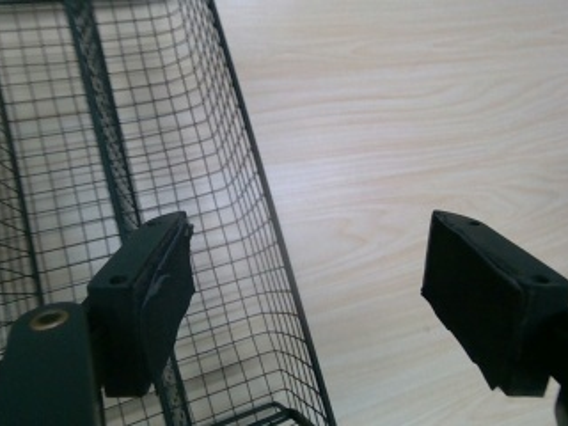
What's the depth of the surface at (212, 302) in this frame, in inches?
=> 11in
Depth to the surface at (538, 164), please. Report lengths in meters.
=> 0.42m
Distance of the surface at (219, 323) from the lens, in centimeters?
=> 29cm
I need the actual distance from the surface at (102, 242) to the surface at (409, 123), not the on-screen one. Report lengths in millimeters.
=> 296mm
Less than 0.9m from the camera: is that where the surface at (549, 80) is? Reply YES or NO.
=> YES
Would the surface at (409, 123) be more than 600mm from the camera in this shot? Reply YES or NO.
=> NO
